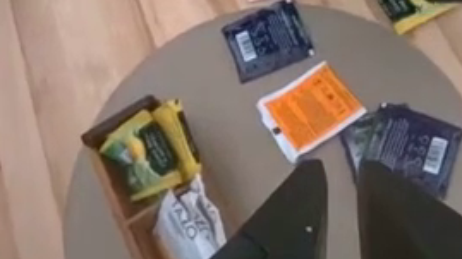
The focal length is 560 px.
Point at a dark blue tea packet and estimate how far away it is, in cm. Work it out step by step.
Location: (268, 40)
Opposite edges: (233, 54), (303, 26)
Apparent span = sqrt((303 - 233)^2 + (54 - 26)^2) = 75 px
True span: about 7.3 cm
Depth = focal length * true span / apparent span = 560 * 7.3 / 75 = 54.5 cm
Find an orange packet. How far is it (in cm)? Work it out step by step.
Location: (315, 108)
Opposite edges: (273, 133), (344, 86)
Apparent span = sqrt((344 - 273)^2 + (133 - 86)^2) = 85 px
True span: about 7.8 cm
Depth = focal length * true span / apparent span = 560 * 7.8 / 85 = 51.4 cm
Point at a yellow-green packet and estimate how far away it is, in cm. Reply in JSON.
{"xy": [406, 7], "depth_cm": 52.6}
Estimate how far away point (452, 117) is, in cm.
48.1
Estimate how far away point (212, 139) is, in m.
0.512
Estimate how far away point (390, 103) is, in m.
0.492
